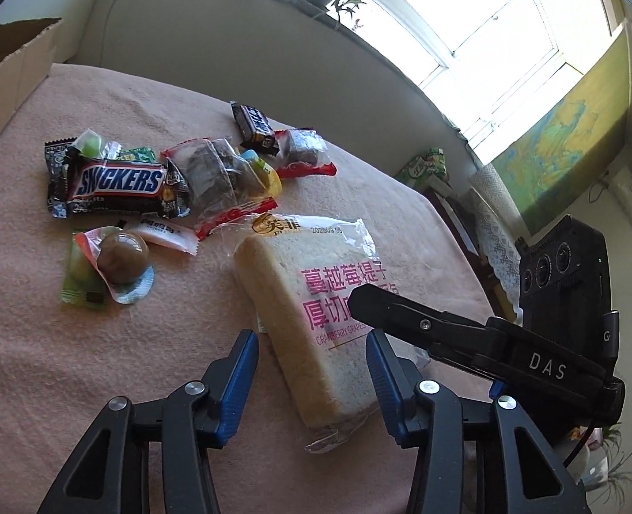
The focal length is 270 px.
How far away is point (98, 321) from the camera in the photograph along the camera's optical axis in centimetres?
8.6

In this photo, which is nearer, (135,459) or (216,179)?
(135,459)

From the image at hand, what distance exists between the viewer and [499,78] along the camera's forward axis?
4.651 feet

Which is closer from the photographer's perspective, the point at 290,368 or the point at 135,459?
the point at 135,459

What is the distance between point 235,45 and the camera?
494 mm

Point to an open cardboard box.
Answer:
(5,82)

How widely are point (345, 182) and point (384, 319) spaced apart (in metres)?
0.22

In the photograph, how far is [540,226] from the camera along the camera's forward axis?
1.75 m

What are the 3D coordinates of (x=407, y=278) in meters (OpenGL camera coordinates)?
(0.093, -0.022, -0.266)

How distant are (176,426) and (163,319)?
0.06 metres

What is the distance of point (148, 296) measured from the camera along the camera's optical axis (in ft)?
0.36

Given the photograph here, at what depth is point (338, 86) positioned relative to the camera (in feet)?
2.19

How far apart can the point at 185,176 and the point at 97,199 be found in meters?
0.06

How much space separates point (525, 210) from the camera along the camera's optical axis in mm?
1501

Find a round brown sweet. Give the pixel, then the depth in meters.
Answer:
(120, 257), 0.097 meters

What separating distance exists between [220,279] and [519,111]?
2.56 metres

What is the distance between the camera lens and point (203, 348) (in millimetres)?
113

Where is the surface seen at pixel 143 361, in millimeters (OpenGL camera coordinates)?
(-72, -43, -91)

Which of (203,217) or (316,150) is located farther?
(316,150)
